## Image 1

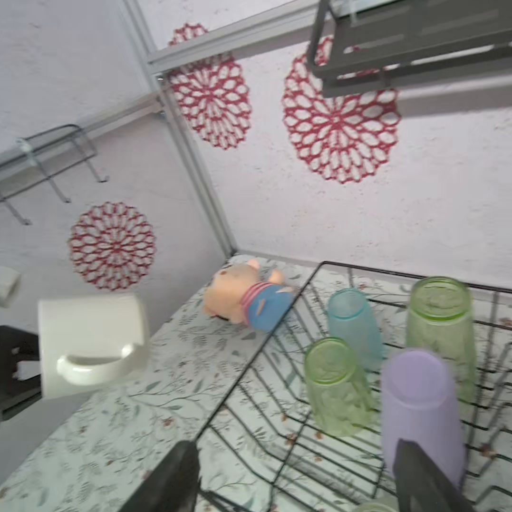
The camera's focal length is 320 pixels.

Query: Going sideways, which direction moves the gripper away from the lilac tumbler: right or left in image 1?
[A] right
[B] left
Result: B
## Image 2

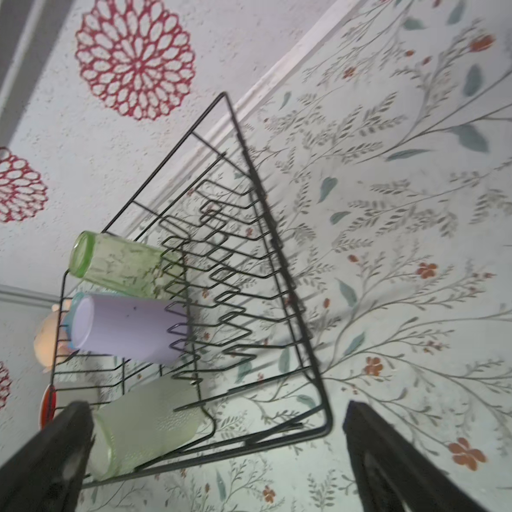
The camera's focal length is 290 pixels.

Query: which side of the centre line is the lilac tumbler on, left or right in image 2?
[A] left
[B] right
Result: A
